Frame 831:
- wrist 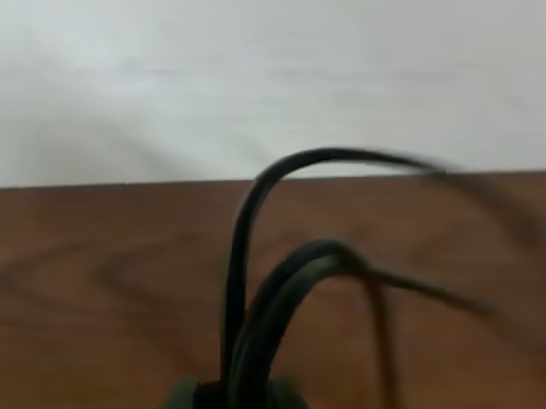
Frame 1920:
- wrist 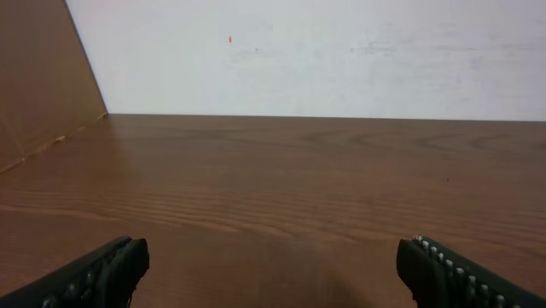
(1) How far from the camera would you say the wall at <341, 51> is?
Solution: 54.5 cm.
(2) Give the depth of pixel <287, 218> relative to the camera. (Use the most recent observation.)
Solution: 35.2 cm.
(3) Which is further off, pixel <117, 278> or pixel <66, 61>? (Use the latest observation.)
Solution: Pixel <66, 61>.
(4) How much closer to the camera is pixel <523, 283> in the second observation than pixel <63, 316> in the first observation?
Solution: 18.6 cm.
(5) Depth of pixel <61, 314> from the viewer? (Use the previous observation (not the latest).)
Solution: 44.7 cm.
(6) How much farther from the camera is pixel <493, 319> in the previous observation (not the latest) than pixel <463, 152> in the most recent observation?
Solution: 8.1 cm.
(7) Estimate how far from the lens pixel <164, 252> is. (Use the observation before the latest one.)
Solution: 50.4 cm.
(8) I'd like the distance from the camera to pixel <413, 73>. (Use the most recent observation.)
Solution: 54.3 cm.
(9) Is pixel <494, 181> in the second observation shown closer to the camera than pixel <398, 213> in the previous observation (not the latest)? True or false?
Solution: True.
